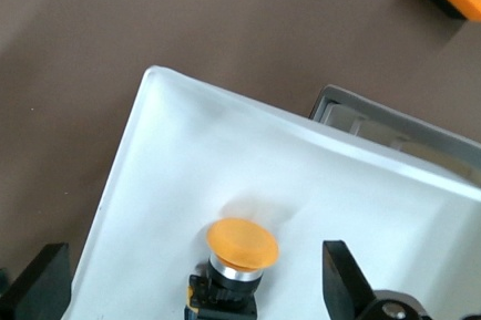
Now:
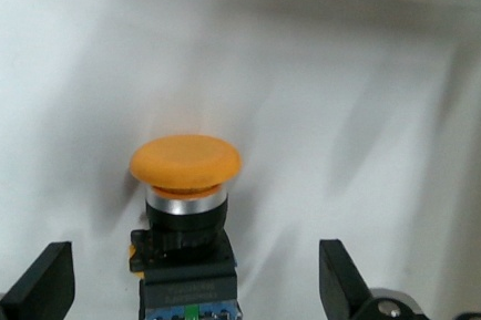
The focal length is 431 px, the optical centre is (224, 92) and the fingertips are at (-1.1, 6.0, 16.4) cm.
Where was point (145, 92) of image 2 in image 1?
[224, 183]
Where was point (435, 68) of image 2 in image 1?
[426, 211]
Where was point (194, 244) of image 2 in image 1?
[235, 299]
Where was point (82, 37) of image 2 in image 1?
[192, 140]
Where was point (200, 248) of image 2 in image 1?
[237, 302]
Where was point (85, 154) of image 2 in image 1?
[177, 213]
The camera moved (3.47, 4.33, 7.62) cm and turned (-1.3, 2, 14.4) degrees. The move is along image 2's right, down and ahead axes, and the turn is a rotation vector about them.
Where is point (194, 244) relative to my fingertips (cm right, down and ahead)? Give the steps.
Match in image 1: (235, 299)
Lens distortion: small
With the camera's turn undone = (235, 299) rotated by (1.3, -2, -14.4) degrees = (269, 280)
Disparity in x = 269 - 194 = 75 px
Pixels from centre = 269 - 224 = 45 px
Depth = (focal length * move right - pixels from centre * move ahead) / disparity = (431 * 3.47 - 45 * 7.62) / 75 = (1495.57 - 342.9) / 75 = 1152.67 / 75 = 15.4 cm
Right of the camera = (x - centre x) * depth / focal length = (194 - 224) * 15.4 / 431 = -1.1 cm
Down from the camera = (y - centre y) * depth / focal length = (244 - 92) * 15.4 / 431 = 5.4 cm
From the fingertips = (right, down, depth) - fingertips = (-1.1, 5.4, 15.4) - (-1.1, 6.0, 16.4) = (0.0, -0.6, -1.0) cm
Would the fingertips close on that exact spot? yes
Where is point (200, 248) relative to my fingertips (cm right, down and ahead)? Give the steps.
Match in image 1: (237, 302)
Lens distortion: small
With the camera's turn undone = (237, 302) rotated by (1.3, -2, -14.4) degrees = (272, 282)
Disparity in x = 272 - 200 = 72 px
Pixels from centre = 272 - 224 = 48 px
Depth = (focal length * move right - pixels from centre * move ahead) / disparity = (431 * 3.47 - 48 * 7.62) / 72 = (1495.57 - 365.76) / 72 = 1129.81 / 72 = 15.7 cm
Right of the camera = (x - centre x) * depth / focal length = (200 - 224) * 15.7 / 431 = -0.9 cm
Down from the camera = (y - centre y) * depth / focal length = (248 - 92) * 15.7 / 431 = 5.7 cm
From the fingertips = (right, down, depth) - fingertips = (-0.9, 5.7, 15.7) - (-1.1, 6.0, 16.4) = (0.2, -0.3, -0.7) cm
Would the fingertips close on that exact spot? yes
